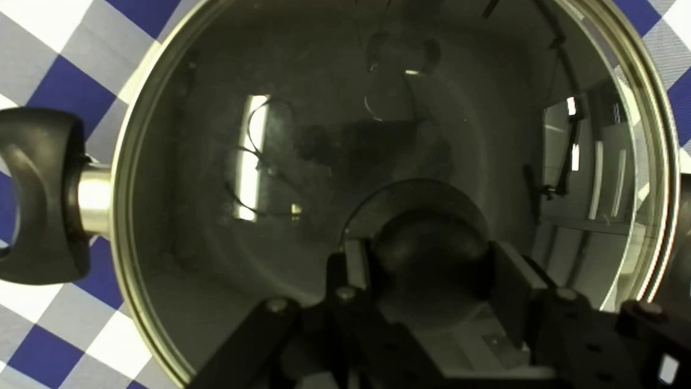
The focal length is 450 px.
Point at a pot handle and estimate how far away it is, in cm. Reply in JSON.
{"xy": [35, 136], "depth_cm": 19.3}
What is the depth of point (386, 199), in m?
0.169
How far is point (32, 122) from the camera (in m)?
0.192
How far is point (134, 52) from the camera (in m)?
0.276
